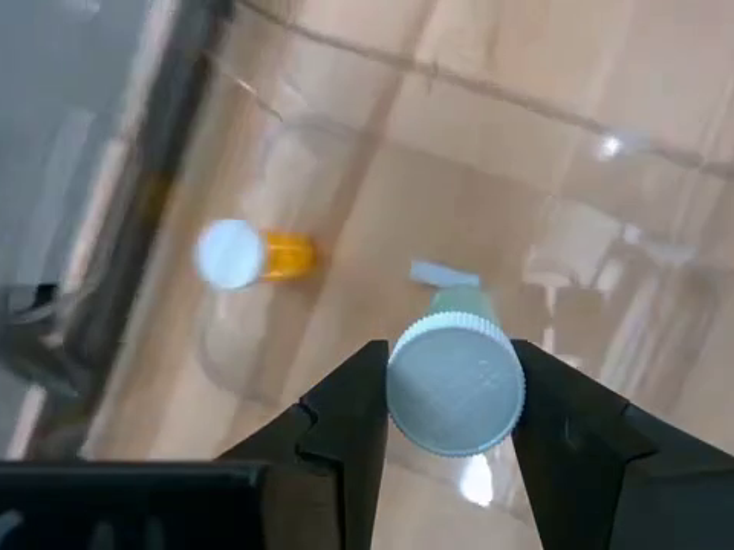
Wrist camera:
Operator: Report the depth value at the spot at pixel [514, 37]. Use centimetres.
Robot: 22.5 cm
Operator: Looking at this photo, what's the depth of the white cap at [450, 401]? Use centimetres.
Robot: 8.6 cm
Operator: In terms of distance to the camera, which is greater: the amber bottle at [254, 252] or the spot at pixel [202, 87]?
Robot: the spot at pixel [202, 87]
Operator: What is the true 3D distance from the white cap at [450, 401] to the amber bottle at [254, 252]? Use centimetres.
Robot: 11.7 cm
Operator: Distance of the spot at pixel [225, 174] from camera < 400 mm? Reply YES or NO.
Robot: YES
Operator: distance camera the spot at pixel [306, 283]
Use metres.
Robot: 0.255 m
